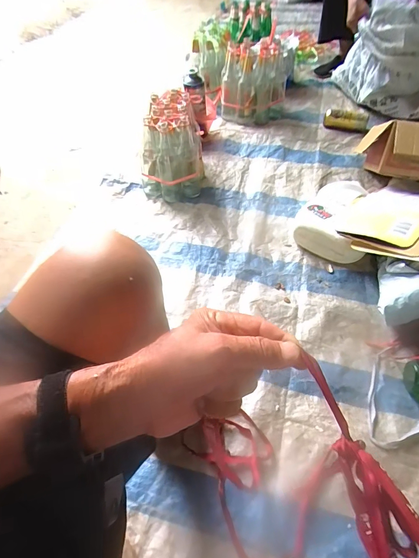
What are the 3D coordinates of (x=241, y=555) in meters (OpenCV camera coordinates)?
(0.054, 0.473, 0.562)

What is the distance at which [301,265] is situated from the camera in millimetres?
940

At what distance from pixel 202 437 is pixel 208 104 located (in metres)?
1.196

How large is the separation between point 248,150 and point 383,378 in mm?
942

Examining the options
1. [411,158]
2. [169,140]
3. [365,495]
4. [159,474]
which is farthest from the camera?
[169,140]

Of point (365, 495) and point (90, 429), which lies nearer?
point (365, 495)

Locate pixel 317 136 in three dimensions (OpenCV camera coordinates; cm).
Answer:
(43.7, -57.6, 133.2)

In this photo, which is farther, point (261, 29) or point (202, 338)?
point (261, 29)

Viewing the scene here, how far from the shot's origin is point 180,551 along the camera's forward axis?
0.570 metres

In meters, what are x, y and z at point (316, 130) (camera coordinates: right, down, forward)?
(0.439, -0.608, 1.352)

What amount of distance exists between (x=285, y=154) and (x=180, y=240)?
58.1cm

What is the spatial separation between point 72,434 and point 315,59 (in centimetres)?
214.4

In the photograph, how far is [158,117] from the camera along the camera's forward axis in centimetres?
100.6

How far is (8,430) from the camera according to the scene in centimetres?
21.4

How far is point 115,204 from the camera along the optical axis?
117.8 cm

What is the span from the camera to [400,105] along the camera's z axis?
1.372 m

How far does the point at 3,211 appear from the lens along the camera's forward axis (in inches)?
46.71

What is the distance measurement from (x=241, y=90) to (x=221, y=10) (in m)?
1.322

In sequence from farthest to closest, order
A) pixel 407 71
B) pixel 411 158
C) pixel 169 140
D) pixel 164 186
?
pixel 407 71 → pixel 164 186 → pixel 169 140 → pixel 411 158

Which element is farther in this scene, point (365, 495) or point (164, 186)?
point (164, 186)

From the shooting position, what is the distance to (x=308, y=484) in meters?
0.625

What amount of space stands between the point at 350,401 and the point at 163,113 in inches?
36.78

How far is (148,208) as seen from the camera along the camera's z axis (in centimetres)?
112.9
